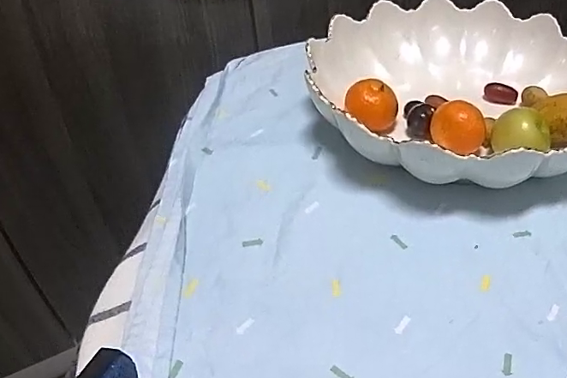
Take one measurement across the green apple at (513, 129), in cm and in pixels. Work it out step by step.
True size ~ 4.5 cm
Endpoints: (490, 130), (548, 129)
Apparent size = sqrt((548 - 490)**2 + (130 - 129)**2) = 58 px
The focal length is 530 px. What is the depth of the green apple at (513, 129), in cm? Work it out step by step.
Depth = focal length * true size / apparent size = 530 * 4.5 / 58 = 41.1 cm
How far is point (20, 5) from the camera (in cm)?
44.0
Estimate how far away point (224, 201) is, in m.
0.389
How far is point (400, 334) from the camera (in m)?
0.299
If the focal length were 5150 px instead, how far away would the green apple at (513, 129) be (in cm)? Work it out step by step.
Depth = focal length * true size / apparent size = 5150 * 4.5 / 58 = 399.6 cm
